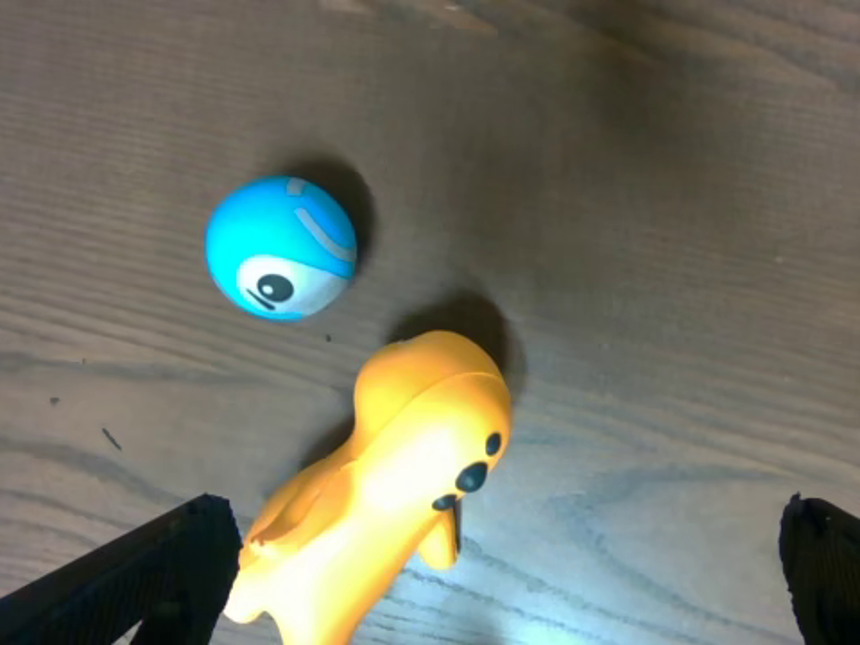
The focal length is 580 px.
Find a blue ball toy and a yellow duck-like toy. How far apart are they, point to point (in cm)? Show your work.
Blue ball toy: pixel (280, 232), depth ≈ 21.8 cm
Yellow duck-like toy: pixel (364, 509), depth ≈ 21.0 cm
Gap across the image ≈ 10.7 cm
Depth gap = 21.8 − 21.0 = 0.8 cm
Total distance = √(gap across the image² + depth gap²) = √(10.7² + 0.8²) = 10.7 cm
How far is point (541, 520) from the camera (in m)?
0.27
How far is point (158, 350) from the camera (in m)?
0.28
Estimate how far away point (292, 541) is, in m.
0.20
